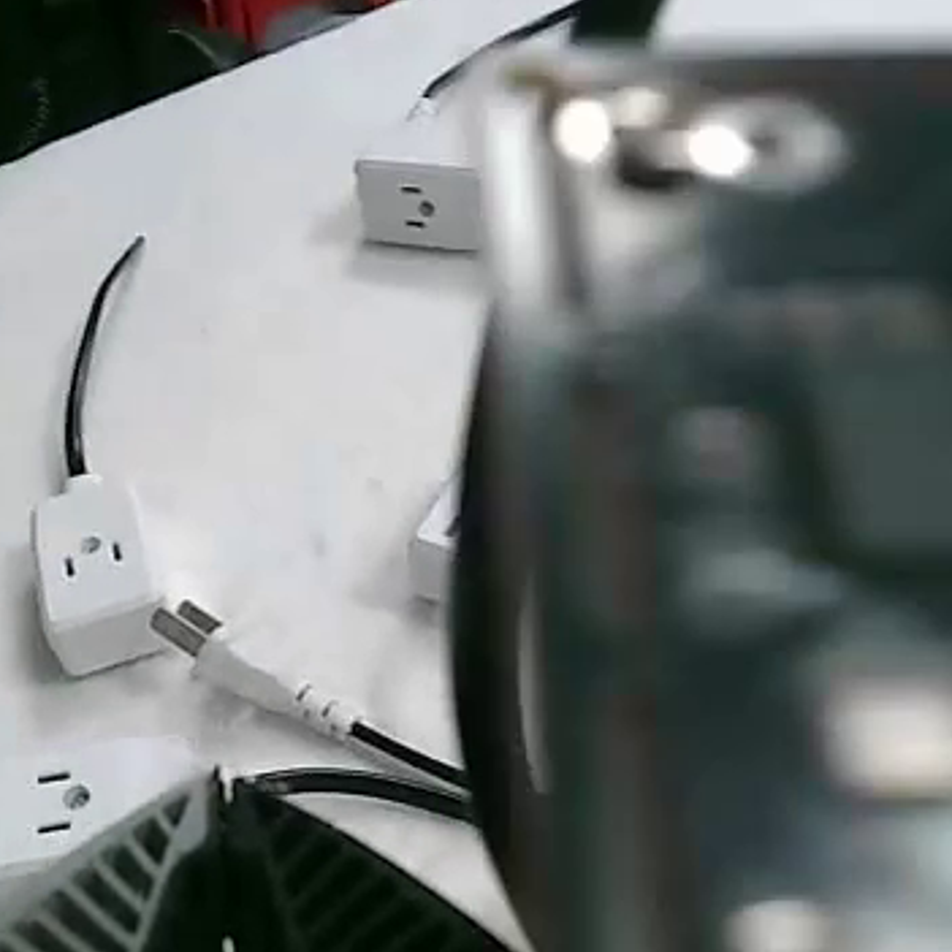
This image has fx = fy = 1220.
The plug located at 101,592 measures 2.7 centimetres across.
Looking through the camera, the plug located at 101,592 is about 29.5 centimetres away.
